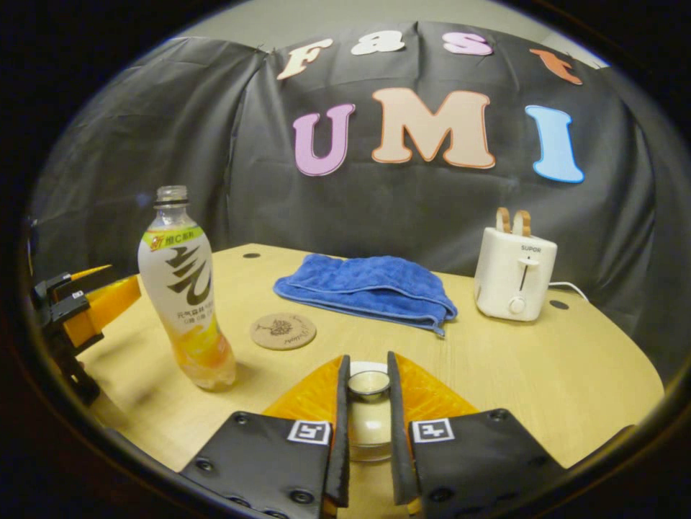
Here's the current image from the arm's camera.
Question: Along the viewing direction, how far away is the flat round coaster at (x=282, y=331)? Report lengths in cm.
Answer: 31.0

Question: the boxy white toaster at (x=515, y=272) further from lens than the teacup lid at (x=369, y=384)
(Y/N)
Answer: Y

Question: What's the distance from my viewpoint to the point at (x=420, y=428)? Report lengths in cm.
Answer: 5.4

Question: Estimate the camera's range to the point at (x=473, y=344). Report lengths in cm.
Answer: 28.0

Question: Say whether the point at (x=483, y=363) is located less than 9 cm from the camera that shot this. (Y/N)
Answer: N

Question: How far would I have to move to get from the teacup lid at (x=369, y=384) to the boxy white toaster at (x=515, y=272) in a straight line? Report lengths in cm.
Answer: 34.9

